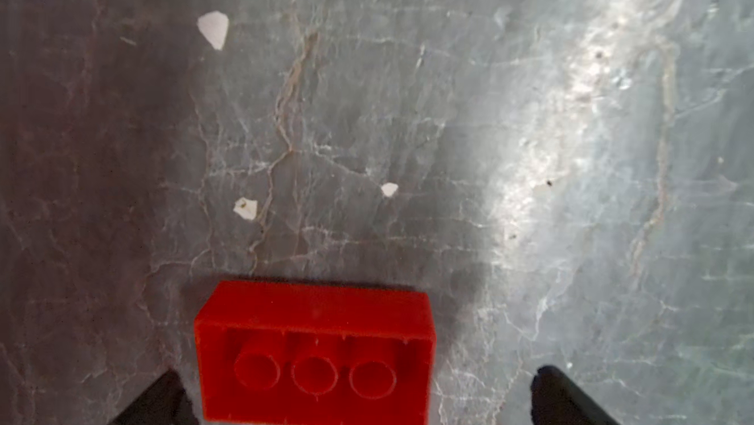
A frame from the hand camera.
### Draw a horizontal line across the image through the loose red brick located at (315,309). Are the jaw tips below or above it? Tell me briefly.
The jaw tips appear below the loose red brick located at (315,309) in the image.

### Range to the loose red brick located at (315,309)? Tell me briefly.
About 4.2 inches.

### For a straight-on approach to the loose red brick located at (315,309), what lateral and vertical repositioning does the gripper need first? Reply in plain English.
0.5 inches to the left and 0.3 inches up in the gripper frame.

